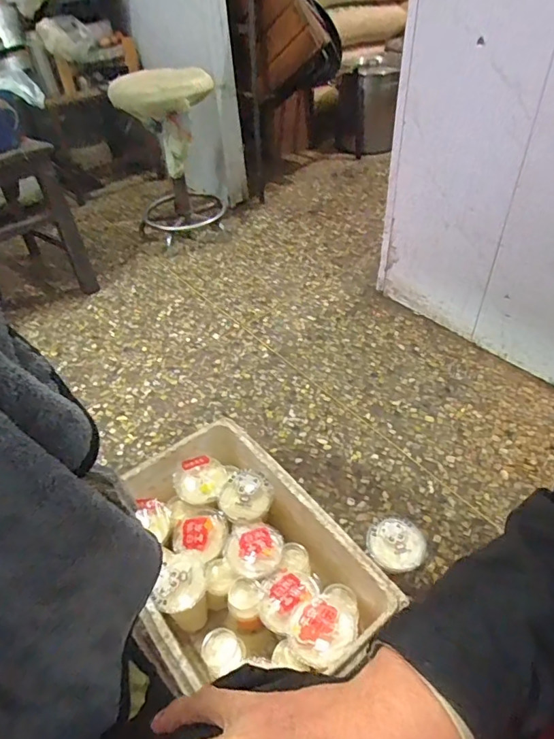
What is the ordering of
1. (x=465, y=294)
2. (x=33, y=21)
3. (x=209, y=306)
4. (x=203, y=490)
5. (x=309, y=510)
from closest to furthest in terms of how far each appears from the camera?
(x=309, y=510) → (x=203, y=490) → (x=465, y=294) → (x=209, y=306) → (x=33, y=21)

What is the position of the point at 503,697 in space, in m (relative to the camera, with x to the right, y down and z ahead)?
(0.119, 0.173, 0.255)

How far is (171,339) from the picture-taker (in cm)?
139.1

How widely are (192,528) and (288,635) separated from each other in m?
0.233

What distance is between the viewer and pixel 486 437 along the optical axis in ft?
3.469

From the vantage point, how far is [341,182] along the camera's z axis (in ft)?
6.618

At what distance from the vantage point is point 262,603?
2.300 feet

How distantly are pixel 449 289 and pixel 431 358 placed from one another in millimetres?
185

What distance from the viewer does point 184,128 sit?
152.0 cm

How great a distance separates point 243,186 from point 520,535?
1852 millimetres

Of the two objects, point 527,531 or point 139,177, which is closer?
point 527,531

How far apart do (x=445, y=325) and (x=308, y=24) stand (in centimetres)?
107.1

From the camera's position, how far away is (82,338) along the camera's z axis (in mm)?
1435

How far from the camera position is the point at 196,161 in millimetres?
1732

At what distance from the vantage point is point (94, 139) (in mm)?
2194

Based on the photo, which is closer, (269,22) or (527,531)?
(527,531)

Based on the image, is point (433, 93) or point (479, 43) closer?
point (479, 43)

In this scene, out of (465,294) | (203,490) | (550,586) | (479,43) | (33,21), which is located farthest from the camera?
(33,21)

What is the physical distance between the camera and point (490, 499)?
37.44 inches

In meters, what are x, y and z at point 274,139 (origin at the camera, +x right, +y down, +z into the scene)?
(-0.011, -1.042, 2.190)

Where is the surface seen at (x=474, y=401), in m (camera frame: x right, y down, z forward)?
(0.460, 0.076, 1.131)

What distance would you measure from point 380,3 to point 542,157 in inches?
70.23

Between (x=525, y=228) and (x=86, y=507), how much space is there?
1135 mm
